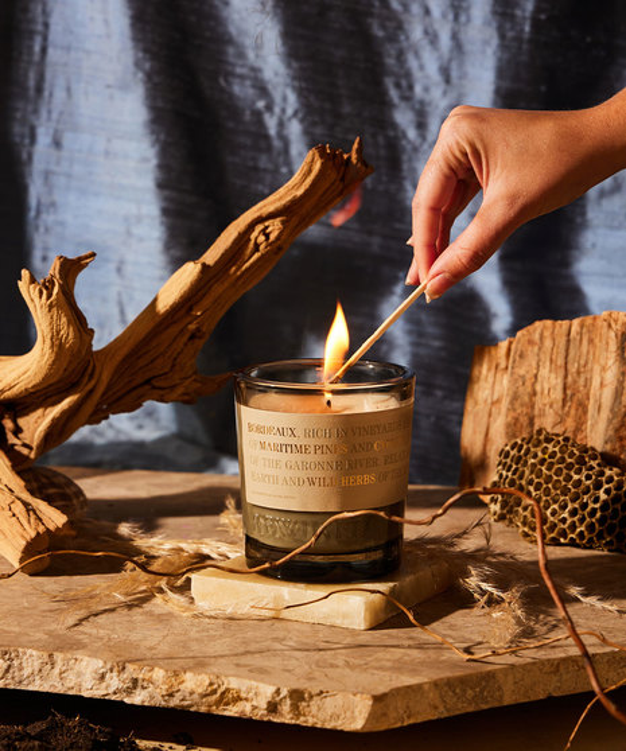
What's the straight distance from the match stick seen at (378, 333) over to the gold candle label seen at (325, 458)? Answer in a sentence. Going straight from the match stick seen at (378, 333) to the gold candle label seen at (325, 458) covers 67 millimeters.
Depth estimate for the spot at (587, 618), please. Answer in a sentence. The estimated depth of the spot at (587, 618) from the camera is 760 millimeters.
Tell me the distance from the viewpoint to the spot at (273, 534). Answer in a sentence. From the lens, the spot at (273, 534) is about 758 millimeters away.
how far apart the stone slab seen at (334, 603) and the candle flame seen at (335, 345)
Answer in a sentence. The Euclidean distance from the stone slab seen at (334, 603) to the candle flame seen at (335, 345) measures 125 millimeters.
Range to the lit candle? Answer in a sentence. The lit candle has a depth from the camera of 743 millimeters.
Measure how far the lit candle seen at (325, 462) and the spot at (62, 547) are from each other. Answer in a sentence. The vector from the lit candle seen at (325, 462) to the spot at (62, 547) has a length of 177 millimeters.
